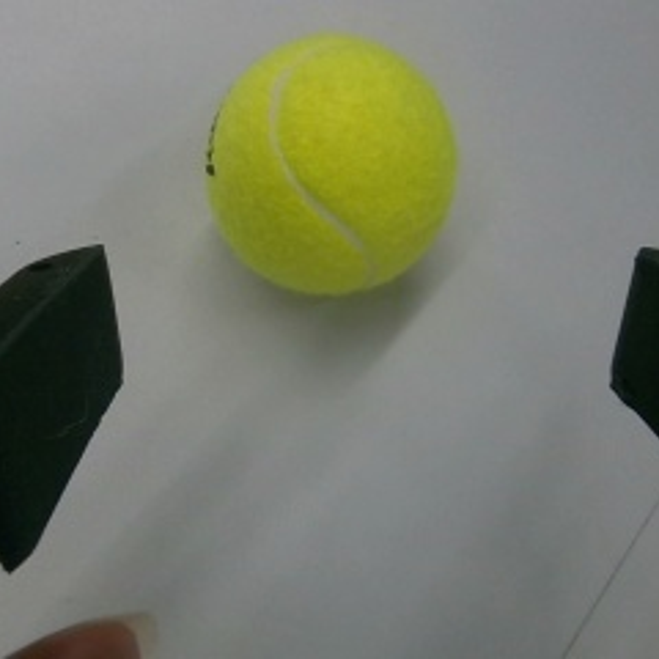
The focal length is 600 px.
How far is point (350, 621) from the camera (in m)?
0.149
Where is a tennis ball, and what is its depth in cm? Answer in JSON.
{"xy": [330, 144], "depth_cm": 13.2}
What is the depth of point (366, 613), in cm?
15.0
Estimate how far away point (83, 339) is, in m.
0.086
